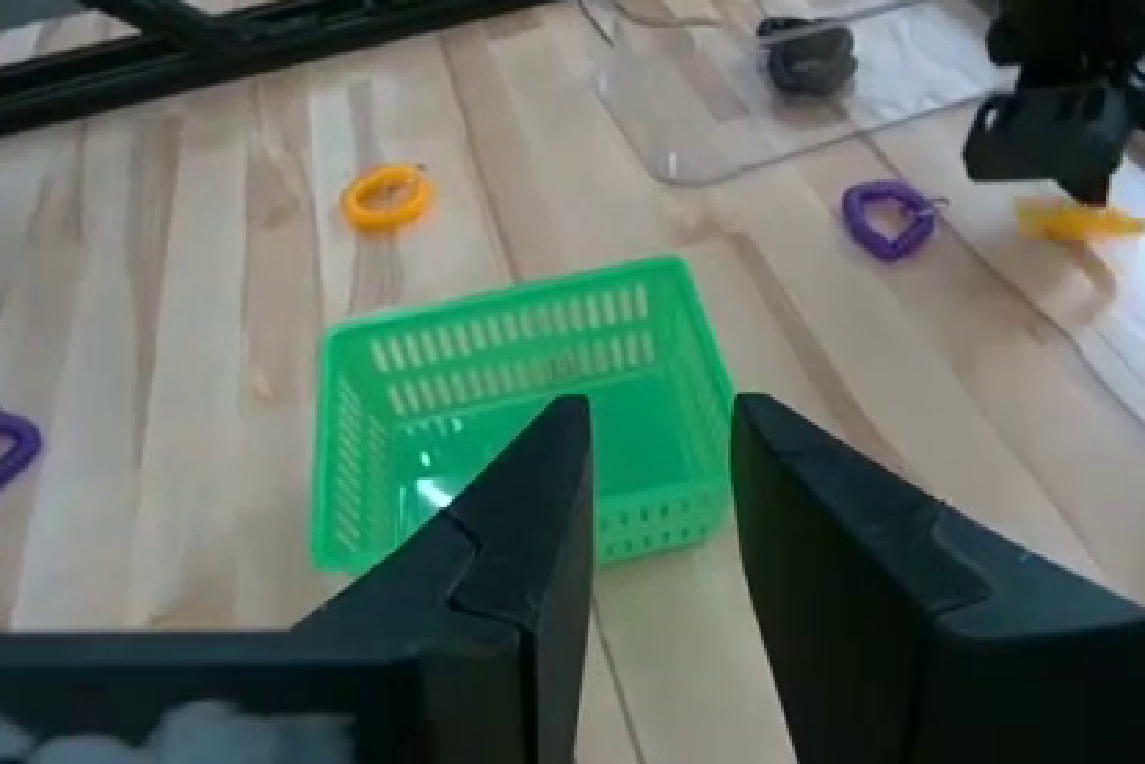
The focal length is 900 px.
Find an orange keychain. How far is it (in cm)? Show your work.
Position in the image: (393, 183)
Opposite edges: (348, 217), (427, 178)
Apparent span = sqrt((427 - 348)^2 + (217 - 178)^2) = 88 px
Actual span: about 5.0 cm
Distance from the camera = focal length * actual span / apparent span = 900 * 5.0 / 88 = 51.1 cm
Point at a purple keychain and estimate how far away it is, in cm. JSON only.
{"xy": [1, 428], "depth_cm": 42.0}
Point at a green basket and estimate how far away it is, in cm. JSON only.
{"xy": [448, 373], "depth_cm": 38.7}
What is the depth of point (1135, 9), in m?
0.353
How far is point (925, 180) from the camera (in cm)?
47.9
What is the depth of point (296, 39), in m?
0.650
